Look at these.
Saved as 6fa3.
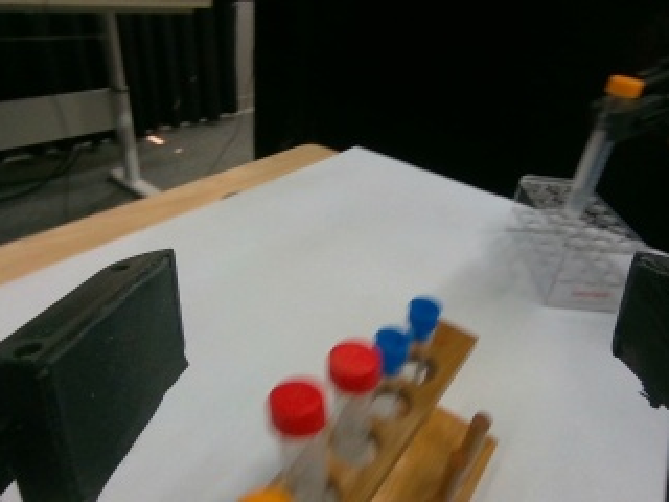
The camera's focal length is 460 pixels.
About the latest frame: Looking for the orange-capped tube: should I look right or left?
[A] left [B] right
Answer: [B] right
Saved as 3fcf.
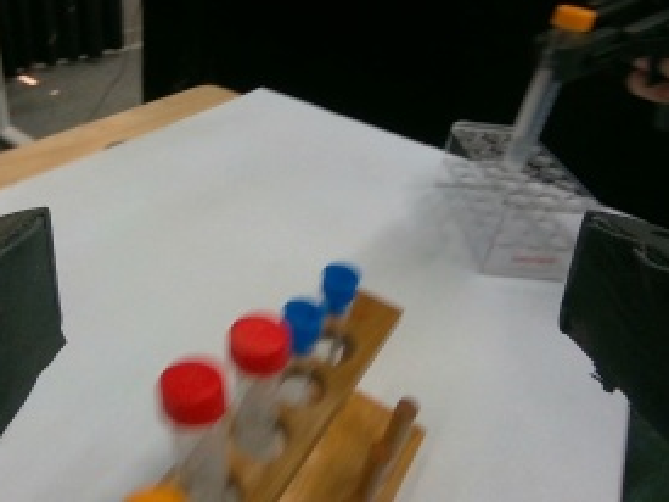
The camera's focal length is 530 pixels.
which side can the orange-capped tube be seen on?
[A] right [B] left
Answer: [A] right
